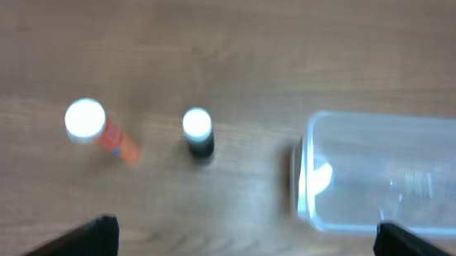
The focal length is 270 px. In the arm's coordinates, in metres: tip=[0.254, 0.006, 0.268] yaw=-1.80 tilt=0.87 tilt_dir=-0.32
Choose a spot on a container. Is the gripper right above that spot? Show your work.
Container: pixel (409, 171)
Spot straight below the gripper: (221, 245)
Gap right in the image: about 0.276 m
Gap up in the image: about 0.105 m
Image right, in the arm's axes = (cos(yaw), sin(yaw)) = (cos(-1.80), sin(-1.80)) = (-0.227, -0.974)
Image up, in the arm's axes = (-sin(yaw), cos(yaw)) = (0.974, -0.227)
Move = gap right * image right + gap up * image up = 0.276 * (-0.227, -0.974) + 0.105 * (0.974, -0.227) = (0.040, -0.293) m
Goal = tip + move = (0.254, 0.006) + (0.040, -0.293) = (0.294, -0.287) m
Distance to move = sqrt(0.040^2 + (-0.293)^2) = 0.296 m
Lined up (within 0.02 m)? 0.296 >= 0.02, so no
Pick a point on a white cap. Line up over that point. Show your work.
White cap: pixel (84, 118)
Spot straight below the gripper: (221, 245)
Gap right in the image: about -0.134 m
Gap up in the image: about 0.104 m
Image right, in the arm's axes = (cos(yaw), sin(yaw)) = (cos(-1.80), sin(-1.80)) = (-0.227, -0.974)
Image up, in the arm's axes = (-sin(yaw), cos(yaw)) = (0.974, -0.227)
Move = gap right * image right + gap up * image up = -0.134 * (-0.227, -0.974) + 0.104 * (0.974, -0.227) = (0.132, 0.107) m
Goal = tip + move = (0.254, 0.006) + (0.132, 0.107) = (0.386, 0.113) m
Distance to move = sqrt(0.132^2 + 0.107^2) = 0.170 m
Lined up to begin with (within 0.02 m)? 0.170 >= 0.02, so no
